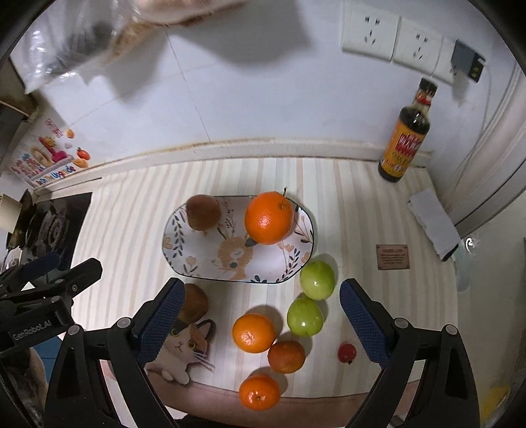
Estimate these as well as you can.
left or right: which way must the white folded cloth at pixel (434, 222) shift to be centred horizontally in the frame? Answer: Left.
As seen in the frame, should the brown pear be carried up or down to reach the small red fruit at pixel (347, 353)? Answer: Down.
Imagine someone sliding the large orange at pixel (269, 218) over to the dark sauce bottle. Right or left, in the image? Answer: Right.
Where the white folded cloth at pixel (434, 222) currently is, that's where the small red fruit at pixel (347, 353) should go; what's the move in the camera's left/right, up/down and forward/back directions? Answer: 9.4 inches right / 8.0 inches up / 2.8 inches forward.
Considering the location of the small brown card at pixel (393, 257), what displacement along the camera's left/right, up/down and forward/back would the dark sauce bottle at pixel (406, 138) need to reach it? Answer: 0.6 inches left / 8.5 inches down / 1.8 inches forward.
